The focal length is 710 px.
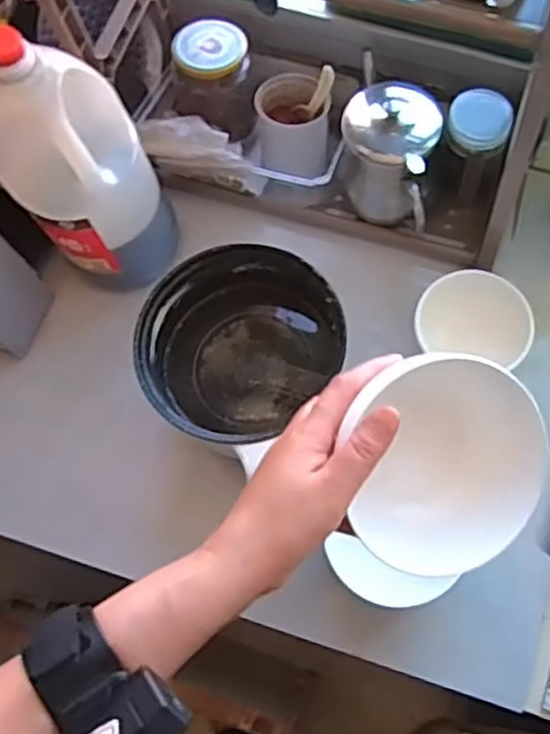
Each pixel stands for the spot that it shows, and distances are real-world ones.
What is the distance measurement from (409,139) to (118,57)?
11.04 inches

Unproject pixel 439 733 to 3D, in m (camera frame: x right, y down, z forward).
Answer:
(0.304, 0.670, 1.282)

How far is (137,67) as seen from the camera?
2.651 ft

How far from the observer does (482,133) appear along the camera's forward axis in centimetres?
66.6

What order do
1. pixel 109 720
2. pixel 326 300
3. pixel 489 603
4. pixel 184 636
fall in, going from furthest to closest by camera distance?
pixel 489 603, pixel 326 300, pixel 184 636, pixel 109 720

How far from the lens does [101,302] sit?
31.12 inches

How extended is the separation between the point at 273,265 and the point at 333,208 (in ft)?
0.66

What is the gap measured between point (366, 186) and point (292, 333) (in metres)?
0.18

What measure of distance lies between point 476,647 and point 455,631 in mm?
24

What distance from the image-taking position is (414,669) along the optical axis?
675 millimetres

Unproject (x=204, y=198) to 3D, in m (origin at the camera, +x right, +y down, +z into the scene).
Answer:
(-0.078, -0.194, 0.832)

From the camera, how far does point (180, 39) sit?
28.26 inches

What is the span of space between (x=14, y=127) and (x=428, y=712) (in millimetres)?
1192

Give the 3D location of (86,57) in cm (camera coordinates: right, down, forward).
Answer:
(-16.3, -27.3, 64.9)

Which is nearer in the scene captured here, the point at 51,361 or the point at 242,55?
the point at 242,55

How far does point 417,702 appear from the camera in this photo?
130.5 centimetres

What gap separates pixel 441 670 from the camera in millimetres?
667

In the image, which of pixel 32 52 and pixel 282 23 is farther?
pixel 282 23

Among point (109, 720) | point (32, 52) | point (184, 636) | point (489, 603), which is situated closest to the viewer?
point (109, 720)

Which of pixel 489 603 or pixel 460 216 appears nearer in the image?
pixel 489 603

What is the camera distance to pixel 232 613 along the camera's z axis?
1.185 ft

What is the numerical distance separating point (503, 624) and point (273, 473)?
394 mm

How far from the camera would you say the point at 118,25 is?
67.3 cm
